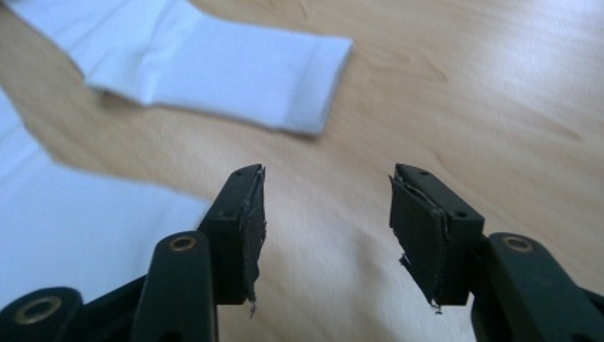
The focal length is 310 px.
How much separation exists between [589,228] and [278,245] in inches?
5.53

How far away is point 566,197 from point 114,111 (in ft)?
0.790

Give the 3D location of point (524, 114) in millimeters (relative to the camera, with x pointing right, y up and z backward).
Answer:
(122, 30, -167)

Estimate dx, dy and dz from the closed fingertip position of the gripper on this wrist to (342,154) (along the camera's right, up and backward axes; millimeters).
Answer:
(12, 15, -48)

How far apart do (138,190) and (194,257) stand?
9.9 cm

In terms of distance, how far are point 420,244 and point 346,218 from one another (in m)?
0.064

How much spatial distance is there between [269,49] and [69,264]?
0.156 meters

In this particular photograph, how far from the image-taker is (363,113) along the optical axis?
171 millimetres

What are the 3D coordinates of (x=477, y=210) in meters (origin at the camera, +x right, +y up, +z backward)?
(0.083, -0.019, -0.144)

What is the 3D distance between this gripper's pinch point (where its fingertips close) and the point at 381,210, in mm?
46

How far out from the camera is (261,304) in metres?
0.130

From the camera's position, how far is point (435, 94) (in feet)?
0.576

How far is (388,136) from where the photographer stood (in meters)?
0.164

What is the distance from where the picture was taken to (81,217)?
0.145 metres

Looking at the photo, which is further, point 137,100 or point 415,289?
point 137,100

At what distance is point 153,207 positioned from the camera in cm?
13.8

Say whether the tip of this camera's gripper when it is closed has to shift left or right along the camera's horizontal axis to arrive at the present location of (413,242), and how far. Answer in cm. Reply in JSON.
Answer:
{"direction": "right", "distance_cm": 2.3}

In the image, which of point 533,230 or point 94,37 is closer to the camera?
point 533,230

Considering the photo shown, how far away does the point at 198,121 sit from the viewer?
17.3 centimetres

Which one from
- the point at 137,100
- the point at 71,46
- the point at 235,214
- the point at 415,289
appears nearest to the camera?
the point at 235,214

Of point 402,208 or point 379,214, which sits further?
point 379,214

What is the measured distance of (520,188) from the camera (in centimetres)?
14.8

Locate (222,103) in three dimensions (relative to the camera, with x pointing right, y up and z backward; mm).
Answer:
(-45, 39, -178)

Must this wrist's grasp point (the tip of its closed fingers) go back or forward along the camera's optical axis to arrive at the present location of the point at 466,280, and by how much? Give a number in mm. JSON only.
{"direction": "back", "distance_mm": 39}

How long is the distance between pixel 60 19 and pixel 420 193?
0.868 ft

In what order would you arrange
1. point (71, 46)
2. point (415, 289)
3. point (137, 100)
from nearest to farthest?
point (415, 289)
point (137, 100)
point (71, 46)

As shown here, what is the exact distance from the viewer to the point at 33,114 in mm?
180
